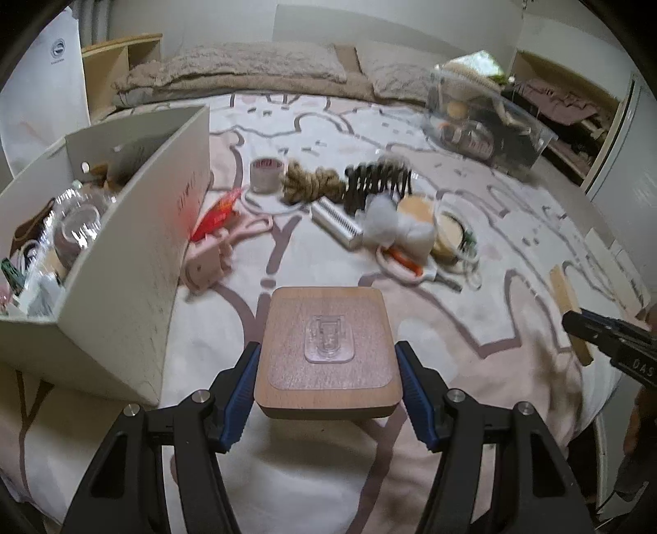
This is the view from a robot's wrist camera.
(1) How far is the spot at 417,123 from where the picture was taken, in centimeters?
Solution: It's about 62.2 cm away.
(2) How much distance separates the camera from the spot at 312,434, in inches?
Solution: Its depth is about 5.5 in.
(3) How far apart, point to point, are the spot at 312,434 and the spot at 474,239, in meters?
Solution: ~0.279 m
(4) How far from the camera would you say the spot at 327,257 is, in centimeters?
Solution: Approximately 24.4 cm.
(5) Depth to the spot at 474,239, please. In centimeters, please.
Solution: Roughly 27.3 cm.
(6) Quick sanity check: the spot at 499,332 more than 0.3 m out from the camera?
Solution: no
